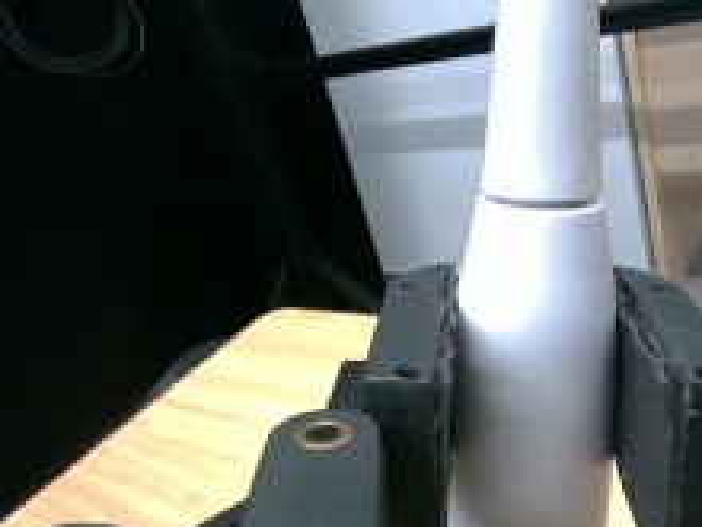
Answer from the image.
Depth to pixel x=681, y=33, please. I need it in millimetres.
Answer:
1162 millimetres.
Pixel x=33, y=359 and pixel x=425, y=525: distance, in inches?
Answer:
52.9 inches.
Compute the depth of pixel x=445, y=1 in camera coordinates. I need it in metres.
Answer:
1.406 metres.
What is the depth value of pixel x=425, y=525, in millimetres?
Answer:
79 millimetres.
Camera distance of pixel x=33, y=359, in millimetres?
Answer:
1299 millimetres.
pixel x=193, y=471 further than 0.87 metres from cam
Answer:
No.
